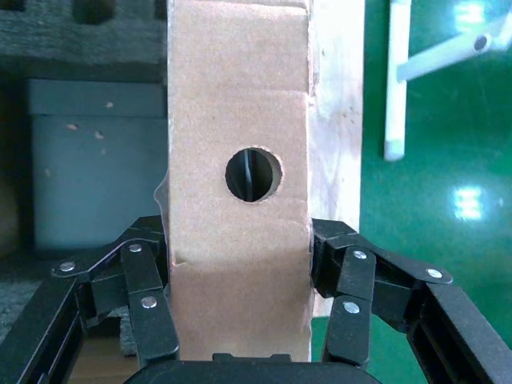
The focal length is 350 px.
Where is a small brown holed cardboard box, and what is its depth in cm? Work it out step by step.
Position in the image: (238, 68)
Edges: (168, 180), (306, 180)
Apparent size = 306 - 168 = 138 px
True size: about 4.7 cm
Depth = focal length * true size / apparent size = 350 * 4.7 / 138 = 11.9 cm
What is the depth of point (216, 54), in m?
0.117
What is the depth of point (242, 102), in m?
0.118
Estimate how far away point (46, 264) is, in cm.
39.9
